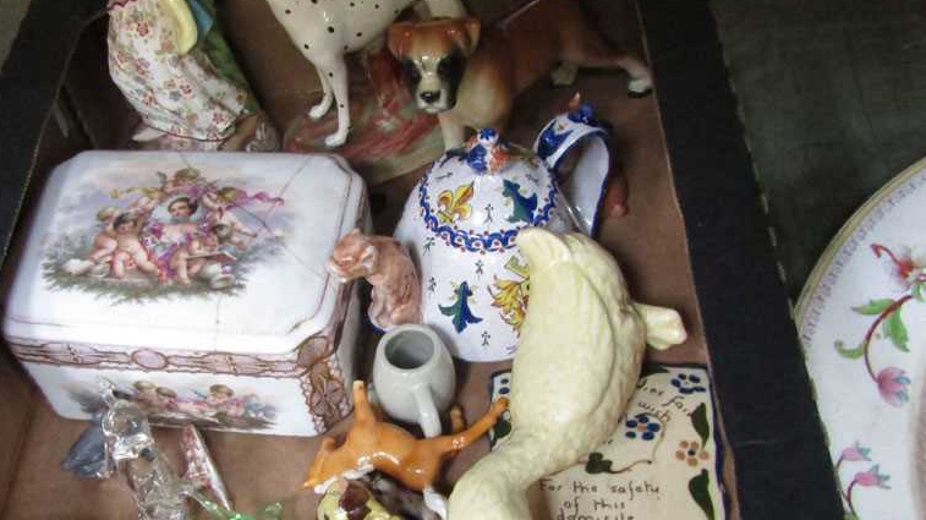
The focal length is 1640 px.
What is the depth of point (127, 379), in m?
0.832
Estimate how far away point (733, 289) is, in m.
0.716
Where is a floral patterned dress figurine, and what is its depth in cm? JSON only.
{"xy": [147, 5], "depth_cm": 85.9}
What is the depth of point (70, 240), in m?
0.836
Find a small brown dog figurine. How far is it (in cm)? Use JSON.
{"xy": [499, 59], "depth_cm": 88.6}
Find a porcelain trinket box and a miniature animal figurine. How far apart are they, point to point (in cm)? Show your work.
Porcelain trinket box: at (190, 288), depth ~ 80.7 cm
Miniature animal figurine: at (557, 397), depth ~ 77.1 cm
Offset across the image ~ 18.5 cm
Depth offset = 80.7 - 77.1 = 3.6 cm
Straight-line distance = sqrt(offset across the image**2 + depth offset**2) = sqrt(18.5**2 + 3.6**2) = 18.8 cm
